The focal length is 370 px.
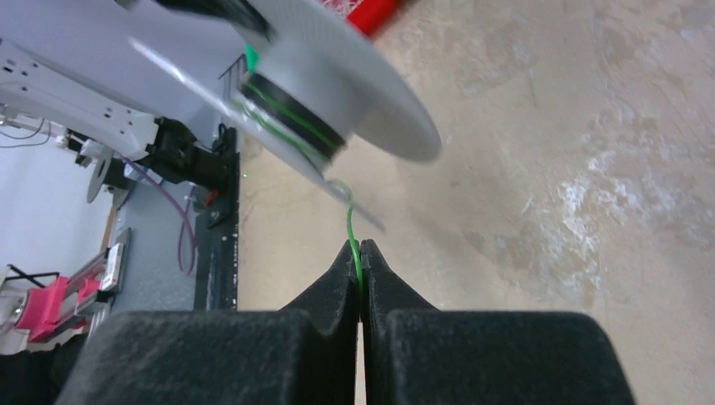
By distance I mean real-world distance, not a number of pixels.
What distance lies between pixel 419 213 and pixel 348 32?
236mm

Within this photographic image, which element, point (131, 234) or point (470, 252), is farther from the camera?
point (131, 234)

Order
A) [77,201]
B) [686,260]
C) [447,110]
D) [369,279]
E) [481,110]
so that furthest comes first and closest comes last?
[77,201]
[447,110]
[481,110]
[686,260]
[369,279]

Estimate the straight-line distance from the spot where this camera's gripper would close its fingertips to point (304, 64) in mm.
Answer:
133

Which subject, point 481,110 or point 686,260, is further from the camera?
point 481,110

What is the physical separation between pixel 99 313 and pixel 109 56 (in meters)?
0.588

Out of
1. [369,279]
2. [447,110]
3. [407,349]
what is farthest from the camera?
[447,110]

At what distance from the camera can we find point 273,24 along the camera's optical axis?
22.2 cm

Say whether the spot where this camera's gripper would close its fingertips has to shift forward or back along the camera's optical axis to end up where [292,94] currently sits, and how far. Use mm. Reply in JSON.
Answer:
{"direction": "forward", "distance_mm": 76}

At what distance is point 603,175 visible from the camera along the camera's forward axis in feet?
0.933

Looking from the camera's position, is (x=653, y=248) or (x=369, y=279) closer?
(x=369, y=279)

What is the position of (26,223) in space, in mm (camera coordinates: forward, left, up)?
(2325, 2172, -93)

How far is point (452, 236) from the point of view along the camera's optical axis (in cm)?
35.1

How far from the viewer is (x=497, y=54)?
38.3 cm

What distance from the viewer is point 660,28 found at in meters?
0.290

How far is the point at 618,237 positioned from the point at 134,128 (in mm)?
604

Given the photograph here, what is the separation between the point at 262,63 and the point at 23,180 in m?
3.103

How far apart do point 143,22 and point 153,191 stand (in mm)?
379

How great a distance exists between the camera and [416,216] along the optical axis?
38.6cm

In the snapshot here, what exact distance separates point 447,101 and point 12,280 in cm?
273.2

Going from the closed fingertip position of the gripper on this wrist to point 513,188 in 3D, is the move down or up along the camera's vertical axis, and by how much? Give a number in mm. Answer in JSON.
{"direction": "up", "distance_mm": 33}

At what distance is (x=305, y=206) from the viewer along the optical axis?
1.668ft

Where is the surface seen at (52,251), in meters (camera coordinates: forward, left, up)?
(2.366, 2.040, -0.277)

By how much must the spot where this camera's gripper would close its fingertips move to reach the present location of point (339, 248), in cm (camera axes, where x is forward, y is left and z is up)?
(29.2, 2.8, -3.3)

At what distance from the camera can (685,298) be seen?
23.3 cm

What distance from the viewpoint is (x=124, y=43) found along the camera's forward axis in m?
0.735

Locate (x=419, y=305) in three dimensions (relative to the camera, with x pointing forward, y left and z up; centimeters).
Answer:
(8.0, -1.2, -2.1)
